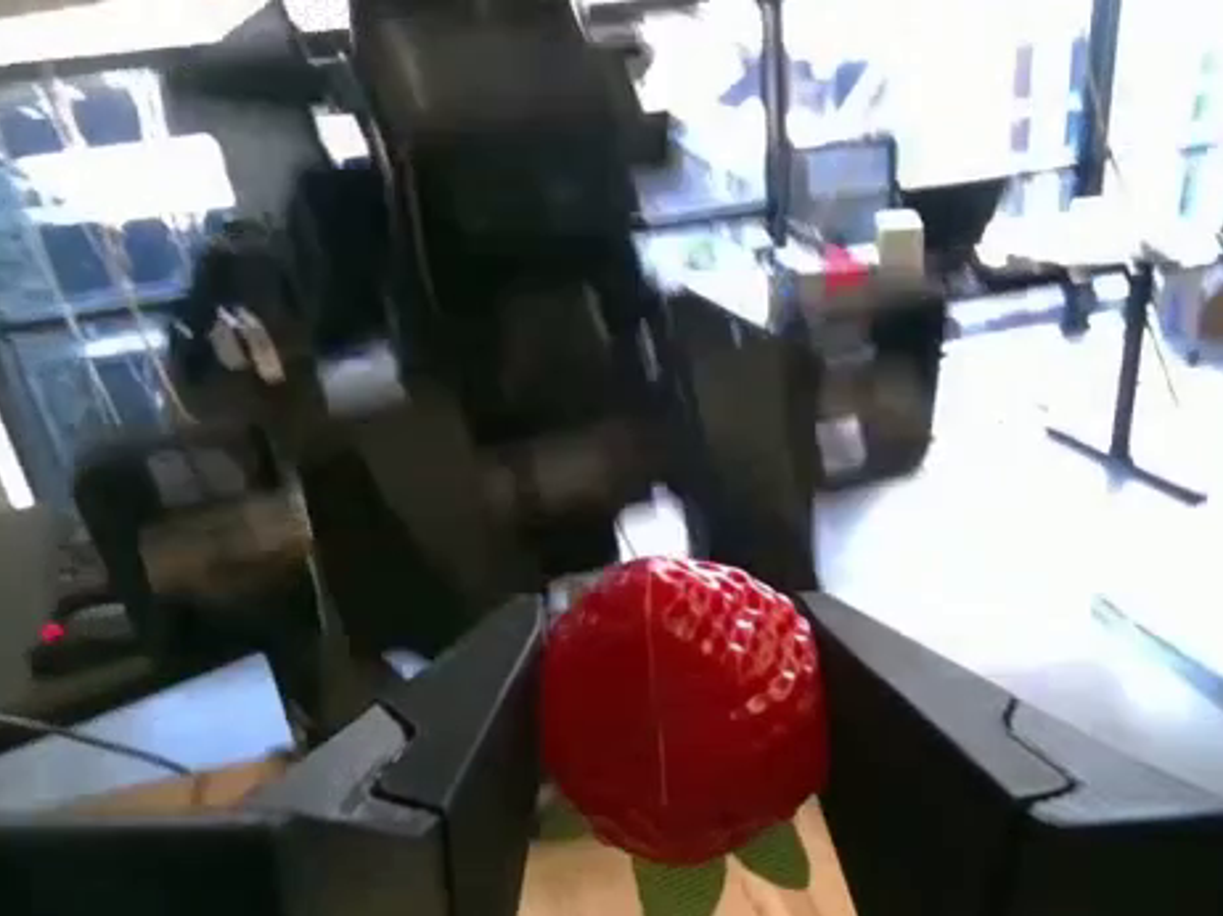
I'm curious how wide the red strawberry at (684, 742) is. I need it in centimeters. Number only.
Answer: 2.9
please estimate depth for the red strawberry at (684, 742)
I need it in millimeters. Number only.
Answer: 83
